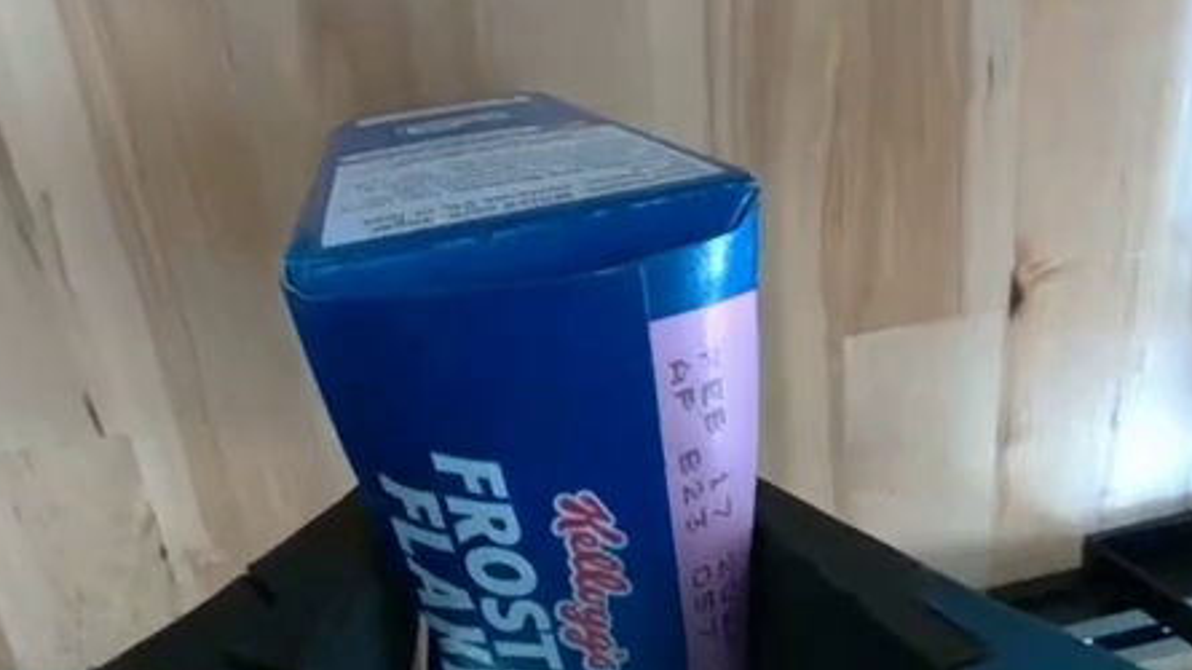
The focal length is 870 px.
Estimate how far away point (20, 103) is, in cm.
17.7
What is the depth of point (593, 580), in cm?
7.9
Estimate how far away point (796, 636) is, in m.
0.08
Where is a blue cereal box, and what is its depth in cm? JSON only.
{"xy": [520, 277], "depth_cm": 6.8}
